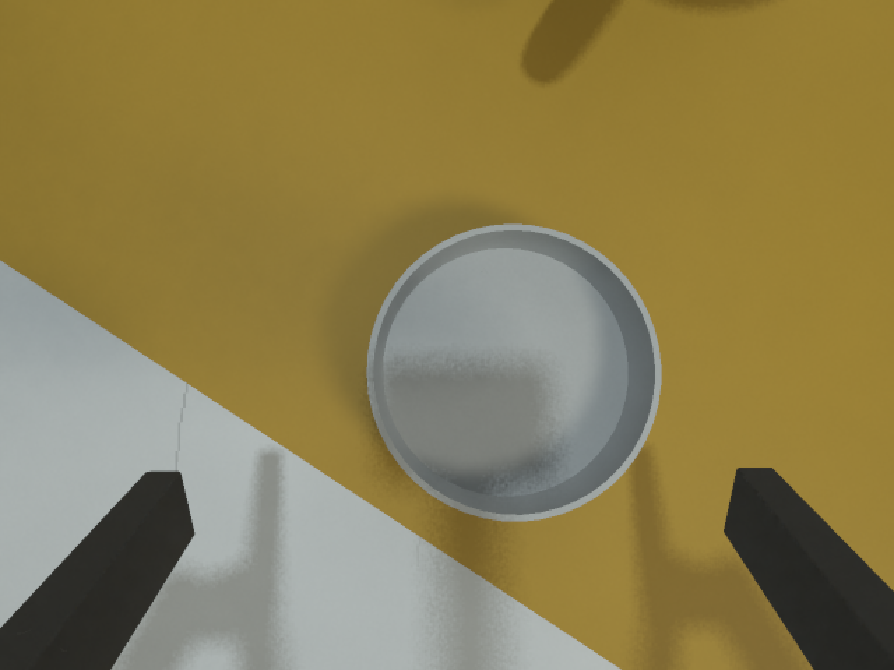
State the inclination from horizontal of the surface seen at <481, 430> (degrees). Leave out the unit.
0
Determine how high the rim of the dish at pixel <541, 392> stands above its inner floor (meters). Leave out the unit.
0.011
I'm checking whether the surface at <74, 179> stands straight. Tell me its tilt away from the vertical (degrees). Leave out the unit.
90
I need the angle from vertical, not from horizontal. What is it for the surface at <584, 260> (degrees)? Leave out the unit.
5
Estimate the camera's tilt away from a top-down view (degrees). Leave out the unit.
5
